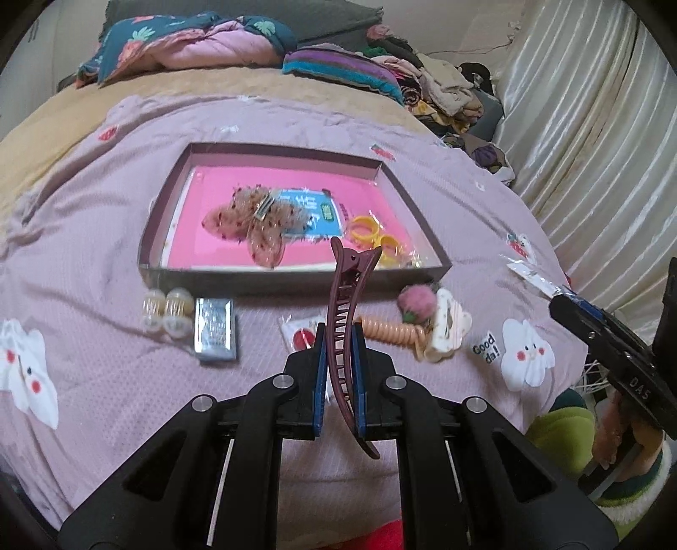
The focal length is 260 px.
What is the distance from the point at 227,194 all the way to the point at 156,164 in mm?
132

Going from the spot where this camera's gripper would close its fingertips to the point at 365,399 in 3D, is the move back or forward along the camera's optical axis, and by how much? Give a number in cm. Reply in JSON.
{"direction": "back", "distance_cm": 6.1}

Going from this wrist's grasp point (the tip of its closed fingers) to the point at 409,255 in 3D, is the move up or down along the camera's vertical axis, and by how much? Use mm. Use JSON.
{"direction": "up", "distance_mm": 53}

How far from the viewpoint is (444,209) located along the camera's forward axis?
0.423 meters

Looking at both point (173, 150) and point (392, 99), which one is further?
point (392, 99)

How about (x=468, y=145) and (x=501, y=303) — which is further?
(x=468, y=145)

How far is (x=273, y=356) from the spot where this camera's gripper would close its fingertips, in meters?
0.086

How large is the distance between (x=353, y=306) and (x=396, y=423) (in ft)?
0.183

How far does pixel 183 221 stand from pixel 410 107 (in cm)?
169.1

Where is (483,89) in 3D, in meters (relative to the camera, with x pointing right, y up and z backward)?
(1.169, 1.457, -1.490)

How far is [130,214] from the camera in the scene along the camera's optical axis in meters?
0.222

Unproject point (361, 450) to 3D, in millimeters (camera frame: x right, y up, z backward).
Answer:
(17, -135, -162)

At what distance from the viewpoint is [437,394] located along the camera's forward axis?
0.685 ft

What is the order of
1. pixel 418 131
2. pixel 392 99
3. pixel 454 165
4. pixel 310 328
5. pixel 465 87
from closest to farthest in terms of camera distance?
pixel 310 328, pixel 454 165, pixel 418 131, pixel 392 99, pixel 465 87

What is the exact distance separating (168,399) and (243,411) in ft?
0.445

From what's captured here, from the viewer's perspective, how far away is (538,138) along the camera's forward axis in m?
1.184

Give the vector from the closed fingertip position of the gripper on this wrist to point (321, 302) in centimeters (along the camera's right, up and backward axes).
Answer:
(-1.6, 0.5, -10.7)

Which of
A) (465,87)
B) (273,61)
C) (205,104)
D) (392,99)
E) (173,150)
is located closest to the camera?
(173,150)

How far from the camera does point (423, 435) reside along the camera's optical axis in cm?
5.4

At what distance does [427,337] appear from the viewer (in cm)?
23.2

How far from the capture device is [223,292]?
0.659 feet

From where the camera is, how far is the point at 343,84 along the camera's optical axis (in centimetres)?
99.5

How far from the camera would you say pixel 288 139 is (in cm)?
41.9

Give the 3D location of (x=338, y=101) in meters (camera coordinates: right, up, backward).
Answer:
(-0.002, 0.559, -0.739)

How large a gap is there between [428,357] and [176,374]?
21.9 cm

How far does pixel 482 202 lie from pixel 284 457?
0.582 m

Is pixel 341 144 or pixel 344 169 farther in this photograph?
pixel 341 144
